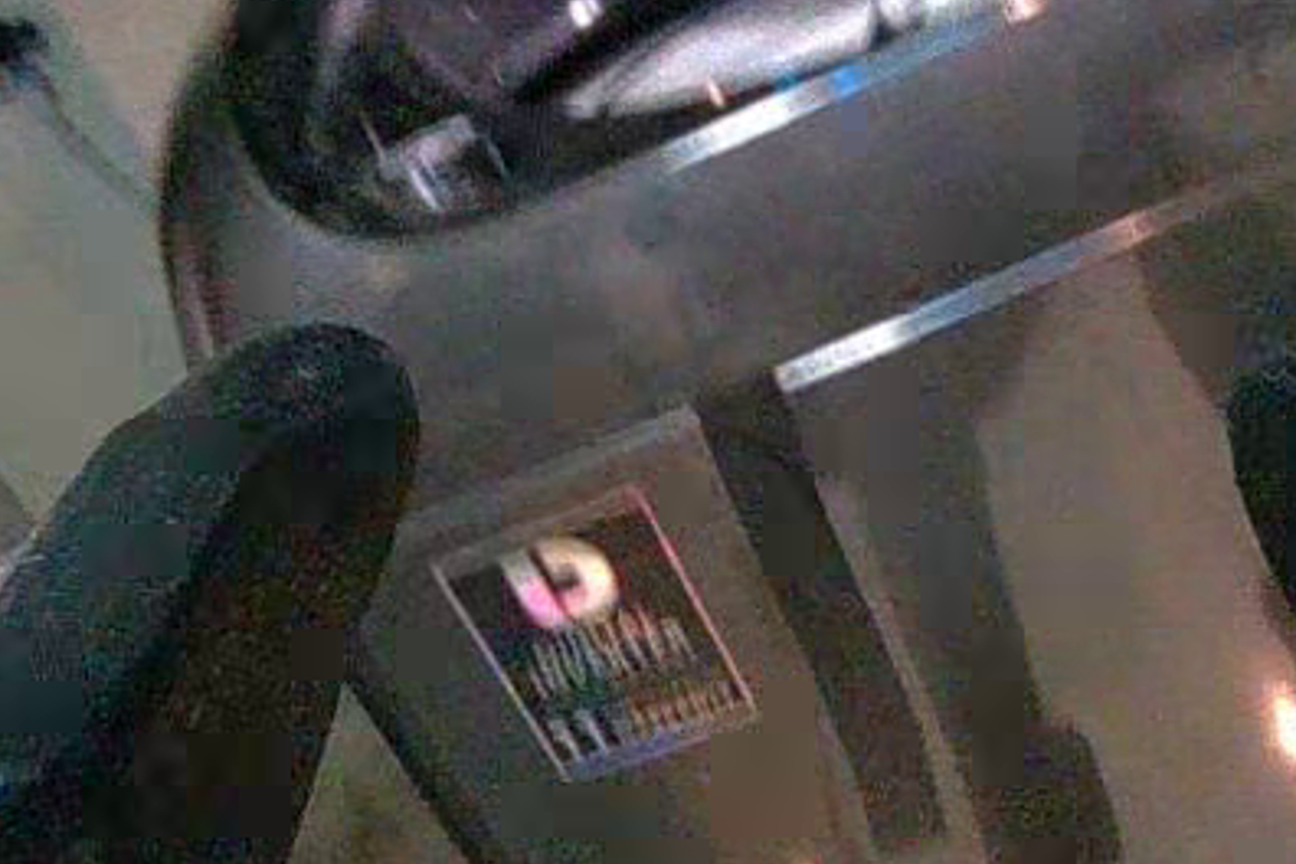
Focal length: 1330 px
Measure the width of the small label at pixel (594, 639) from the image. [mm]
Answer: 48 millimetres, roughly.
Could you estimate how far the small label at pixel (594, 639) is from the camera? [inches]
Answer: It's about 11.1 inches away.
